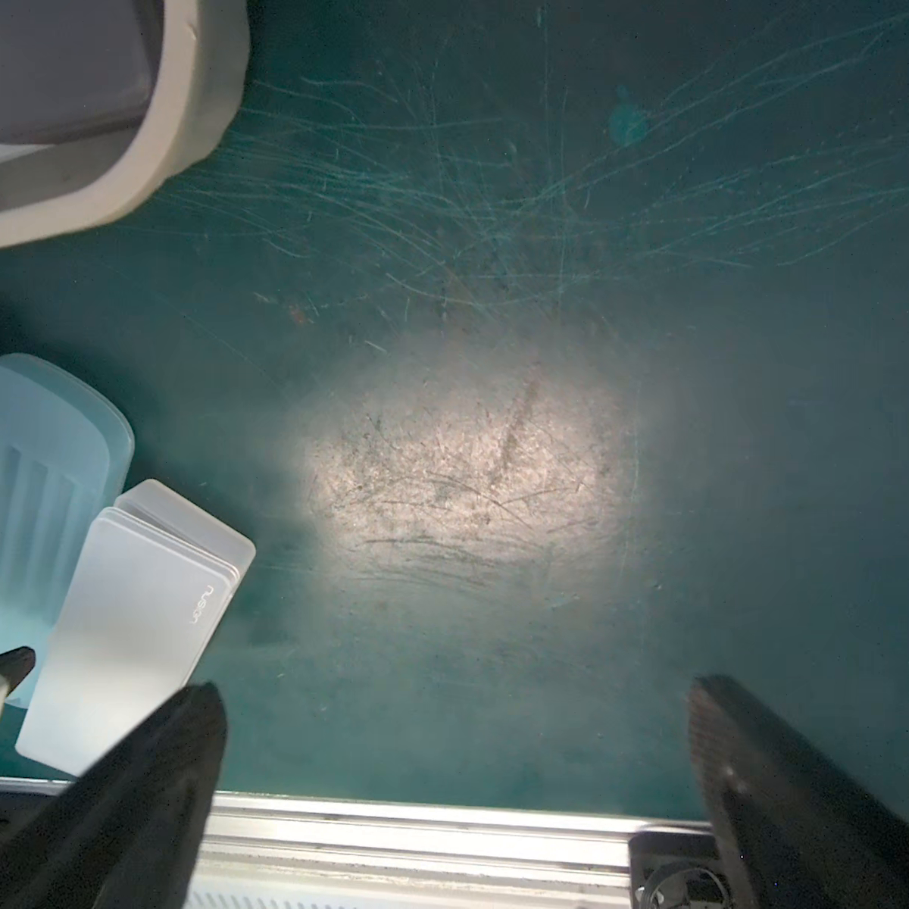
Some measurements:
move to the beige storage box seen at (161, 156) in tool frame = 0.078 m to the left; 0.090 m up; 0.092 m forward
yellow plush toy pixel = not found
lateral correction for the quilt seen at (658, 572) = not visible
